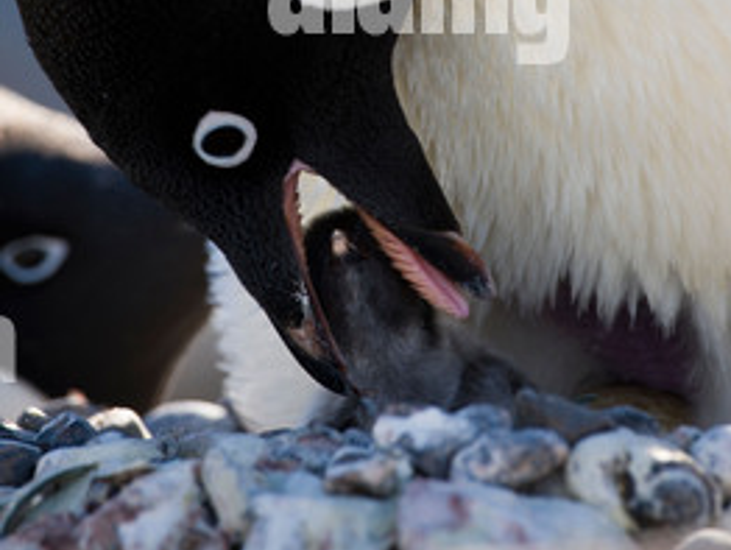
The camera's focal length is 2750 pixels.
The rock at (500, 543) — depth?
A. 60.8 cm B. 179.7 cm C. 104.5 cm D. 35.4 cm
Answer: A.
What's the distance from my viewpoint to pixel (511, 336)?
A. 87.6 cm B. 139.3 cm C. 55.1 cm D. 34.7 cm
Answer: A.
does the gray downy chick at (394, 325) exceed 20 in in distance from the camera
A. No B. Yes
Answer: B.
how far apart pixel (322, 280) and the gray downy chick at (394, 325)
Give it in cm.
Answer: 2.8 cm
